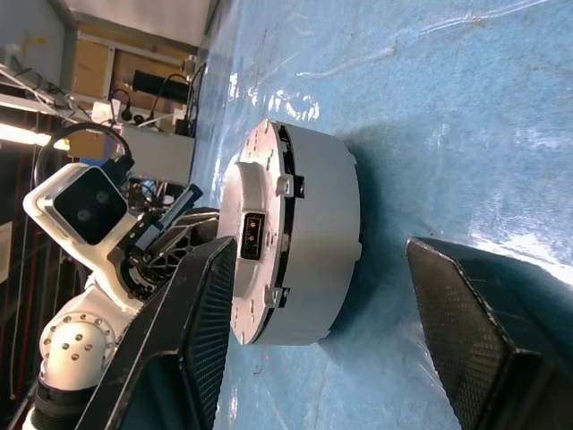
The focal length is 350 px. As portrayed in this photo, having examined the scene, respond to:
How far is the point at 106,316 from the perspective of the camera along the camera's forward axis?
282mm

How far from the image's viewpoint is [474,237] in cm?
8.9

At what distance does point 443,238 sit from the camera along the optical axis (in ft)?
0.32

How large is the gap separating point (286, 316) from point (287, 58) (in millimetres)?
200

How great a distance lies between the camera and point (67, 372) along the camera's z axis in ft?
0.89

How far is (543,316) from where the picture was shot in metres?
0.07

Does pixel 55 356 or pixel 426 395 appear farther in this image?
pixel 55 356

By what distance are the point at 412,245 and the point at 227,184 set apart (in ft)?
0.27

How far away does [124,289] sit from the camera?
9.15 inches

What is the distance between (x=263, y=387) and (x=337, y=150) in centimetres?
14.5

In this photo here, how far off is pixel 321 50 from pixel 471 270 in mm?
164

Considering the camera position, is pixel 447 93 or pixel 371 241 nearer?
pixel 447 93

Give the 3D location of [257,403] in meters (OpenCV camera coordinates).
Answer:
(-0.016, 0.109, 0.207)

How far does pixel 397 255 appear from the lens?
116mm

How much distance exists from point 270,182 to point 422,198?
49mm

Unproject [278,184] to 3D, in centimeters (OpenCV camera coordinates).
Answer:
(-0.2, -1.1, 11.6)

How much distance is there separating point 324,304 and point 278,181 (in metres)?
0.04

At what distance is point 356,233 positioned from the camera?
0.12 metres

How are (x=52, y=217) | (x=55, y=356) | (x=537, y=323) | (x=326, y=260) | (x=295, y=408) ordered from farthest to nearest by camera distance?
(x=55, y=356), (x=52, y=217), (x=295, y=408), (x=326, y=260), (x=537, y=323)

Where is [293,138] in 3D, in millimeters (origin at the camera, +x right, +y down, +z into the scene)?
(3, -29, 129)

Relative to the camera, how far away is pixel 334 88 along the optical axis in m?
0.18

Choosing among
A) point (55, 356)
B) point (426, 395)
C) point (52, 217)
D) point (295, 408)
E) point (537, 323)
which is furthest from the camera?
point (55, 356)

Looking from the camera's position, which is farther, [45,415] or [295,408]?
[45,415]
